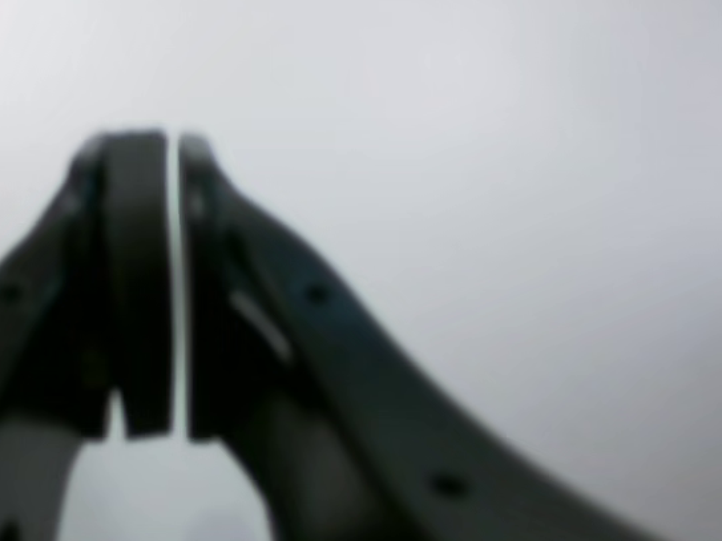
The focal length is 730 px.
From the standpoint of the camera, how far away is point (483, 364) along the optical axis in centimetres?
18.3

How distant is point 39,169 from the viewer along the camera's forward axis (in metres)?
0.162

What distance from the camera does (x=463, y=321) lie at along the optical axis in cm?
18.3

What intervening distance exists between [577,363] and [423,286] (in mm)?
40

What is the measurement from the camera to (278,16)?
184 mm

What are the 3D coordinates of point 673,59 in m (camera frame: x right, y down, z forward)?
(0.077, -0.055, 0.211)

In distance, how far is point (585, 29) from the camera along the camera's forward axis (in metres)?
0.206

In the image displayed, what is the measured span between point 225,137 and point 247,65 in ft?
0.065

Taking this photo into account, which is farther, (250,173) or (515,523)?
(250,173)

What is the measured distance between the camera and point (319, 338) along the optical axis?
3.01 inches

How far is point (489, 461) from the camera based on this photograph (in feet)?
0.213

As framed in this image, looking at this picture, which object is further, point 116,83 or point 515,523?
point 116,83

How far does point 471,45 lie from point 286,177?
0.060 metres

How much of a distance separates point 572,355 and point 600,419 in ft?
0.050

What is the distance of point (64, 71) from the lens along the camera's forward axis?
16.7cm

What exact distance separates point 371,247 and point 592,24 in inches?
3.33

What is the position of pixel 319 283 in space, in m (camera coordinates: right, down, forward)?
(-0.005, 0.001, 0.085)

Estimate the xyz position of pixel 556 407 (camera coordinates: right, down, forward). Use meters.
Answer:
(0.042, 0.031, 0.187)

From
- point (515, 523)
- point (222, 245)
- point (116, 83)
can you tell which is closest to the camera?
point (515, 523)

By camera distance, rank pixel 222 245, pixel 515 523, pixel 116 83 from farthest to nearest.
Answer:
pixel 116 83
pixel 222 245
pixel 515 523

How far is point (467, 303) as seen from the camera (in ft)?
0.605

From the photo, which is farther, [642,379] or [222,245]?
[642,379]

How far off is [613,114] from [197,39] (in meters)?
0.106
